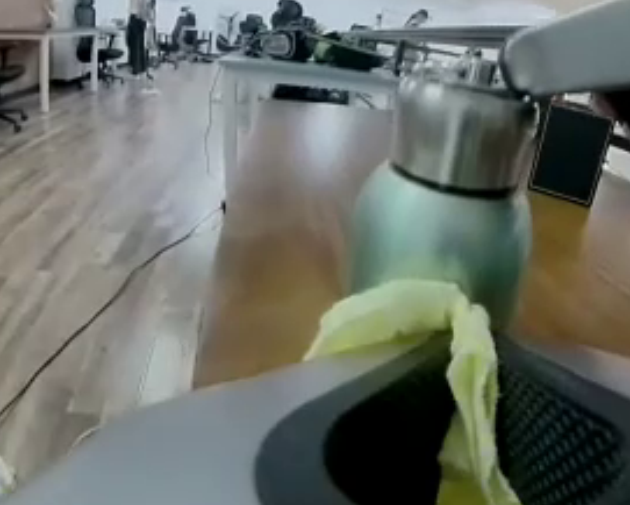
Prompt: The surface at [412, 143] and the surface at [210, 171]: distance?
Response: 2.54 m.

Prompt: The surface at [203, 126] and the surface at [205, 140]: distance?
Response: 0.44 m.

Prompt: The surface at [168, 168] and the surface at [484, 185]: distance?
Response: 2.67 m.

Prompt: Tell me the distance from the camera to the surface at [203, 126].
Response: 3.41 m.

